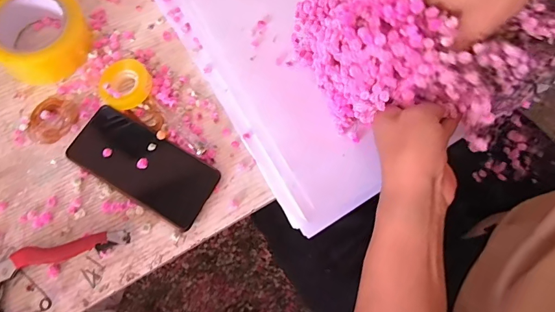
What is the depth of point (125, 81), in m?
0.435
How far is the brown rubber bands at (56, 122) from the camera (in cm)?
43.3
